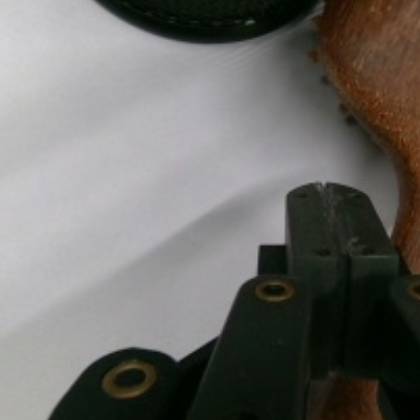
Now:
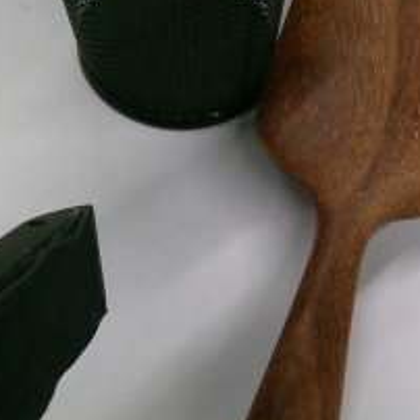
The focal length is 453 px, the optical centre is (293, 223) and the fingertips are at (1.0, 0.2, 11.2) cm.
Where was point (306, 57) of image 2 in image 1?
out of view
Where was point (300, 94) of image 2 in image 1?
out of view
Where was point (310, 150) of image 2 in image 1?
[408, 86]
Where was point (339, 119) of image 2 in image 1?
out of view
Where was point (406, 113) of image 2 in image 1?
out of view
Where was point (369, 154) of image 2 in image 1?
out of view
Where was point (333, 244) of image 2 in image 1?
out of view
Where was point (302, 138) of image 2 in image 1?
[397, 65]
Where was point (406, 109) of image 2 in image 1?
out of view
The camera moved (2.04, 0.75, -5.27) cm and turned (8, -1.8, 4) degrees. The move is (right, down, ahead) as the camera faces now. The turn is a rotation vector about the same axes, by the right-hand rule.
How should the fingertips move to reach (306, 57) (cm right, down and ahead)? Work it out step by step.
Same point in image 1: out of view, so can't triangulate
Depth ≈ 16.1 cm
Right of the camera = (x − centre x) × depth ÷ focal length = (306 − 293) × 16.1 ÷ 453 = 0.5 cm
Down from the camera = (y − centre y) × depth ÷ focal length = (57 − 223) × 16.1 ÷ 453 = -5.9 cm
From the fingertips = (right, down, depth) − fingertips = (0.5, -5.9, 16.1) − (1.0, 0.2, 11.2) = (-0.5, -6.1, 4.9) cm
Between the fingers? no
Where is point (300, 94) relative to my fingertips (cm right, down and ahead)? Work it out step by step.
Same point in image 1: out of view, so can't triangulate
Depth ≈ 15.7 cm
Right of the camera = (x − centre x) × depth ÷ focal length = (300 − 293) × 15.7 ÷ 453 = 0.2 cm
Down from the camera = (y − centre y) × depth ÷ focal length = (94 − 223) × 15.7 ÷ 453 = -4.5 cm
From the fingertips = (right, down, depth) − fingertips = (0.2, -4.5, 15.7) − (1.0, 0.2, 11.2) = (-0.8, -4.7, 4.5) cm
Between the fingers? no
